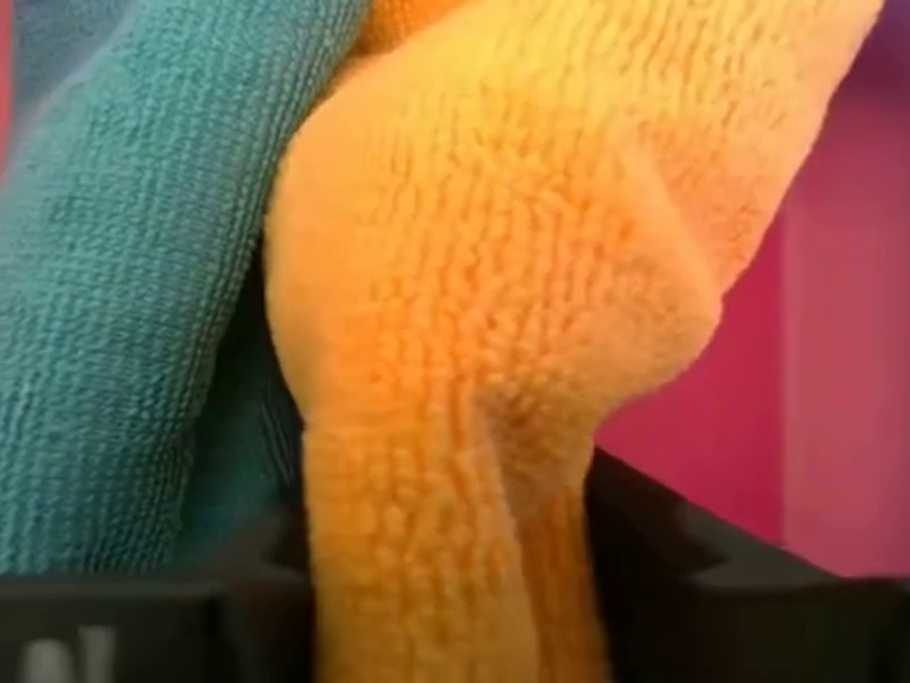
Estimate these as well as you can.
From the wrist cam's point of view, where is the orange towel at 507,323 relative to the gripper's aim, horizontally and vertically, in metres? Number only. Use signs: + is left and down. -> -0.001, -0.034
